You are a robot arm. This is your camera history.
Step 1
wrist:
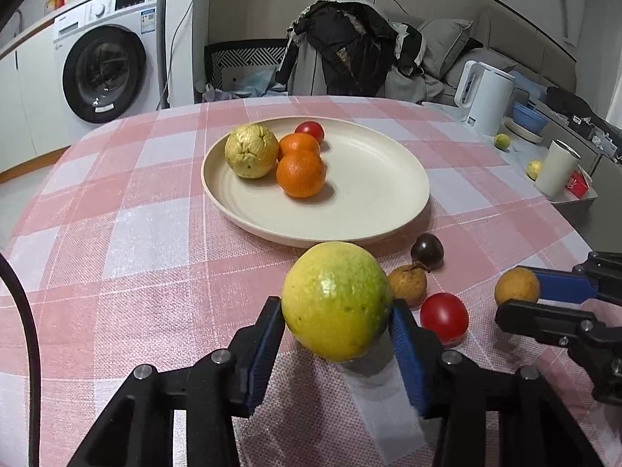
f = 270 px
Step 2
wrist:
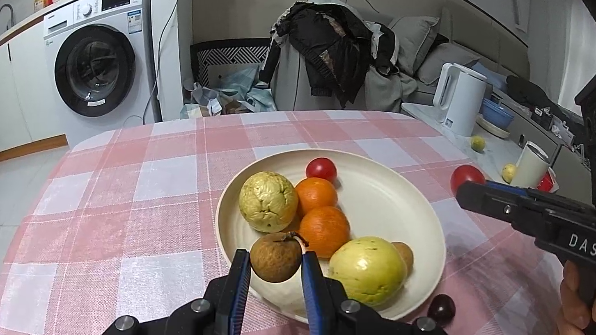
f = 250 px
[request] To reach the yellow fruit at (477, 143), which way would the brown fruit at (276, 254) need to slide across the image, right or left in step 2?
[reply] right
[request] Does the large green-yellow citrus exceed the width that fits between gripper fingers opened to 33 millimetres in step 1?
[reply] yes
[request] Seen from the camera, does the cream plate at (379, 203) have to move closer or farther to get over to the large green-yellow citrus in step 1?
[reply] closer
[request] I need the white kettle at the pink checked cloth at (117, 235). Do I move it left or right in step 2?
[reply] left
